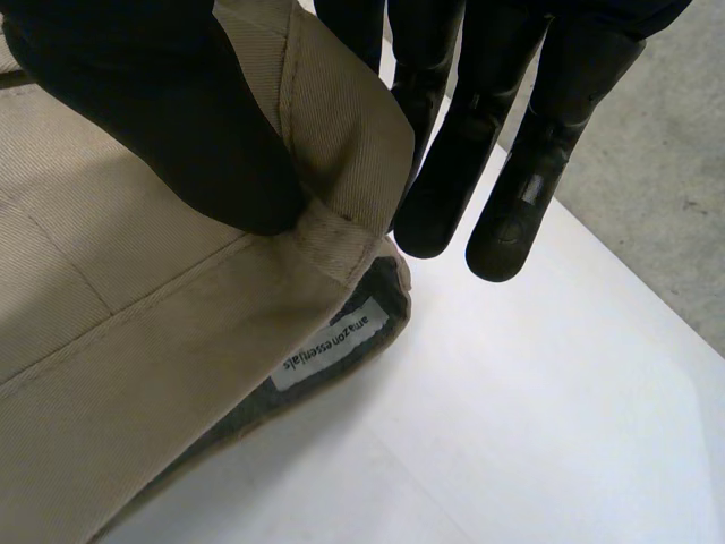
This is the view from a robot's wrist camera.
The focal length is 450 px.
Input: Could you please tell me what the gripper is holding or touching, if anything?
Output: A tan fabric garment
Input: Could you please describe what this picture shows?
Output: A black robotic hand is at a tan garment with an "amazon essentials" label, lying on a white surface above a grey floor.
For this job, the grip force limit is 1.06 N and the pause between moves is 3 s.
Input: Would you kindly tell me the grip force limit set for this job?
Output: 1.06 N
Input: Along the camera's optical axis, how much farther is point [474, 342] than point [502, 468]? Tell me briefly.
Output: Estimated 0.056 meters.
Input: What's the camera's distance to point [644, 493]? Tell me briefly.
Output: Around 0.286 meters.
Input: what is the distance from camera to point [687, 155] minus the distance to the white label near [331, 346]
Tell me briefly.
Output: 0.328 meters behind.
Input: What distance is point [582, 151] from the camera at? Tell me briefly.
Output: The camera is 0.601 meters from point [582, 151].
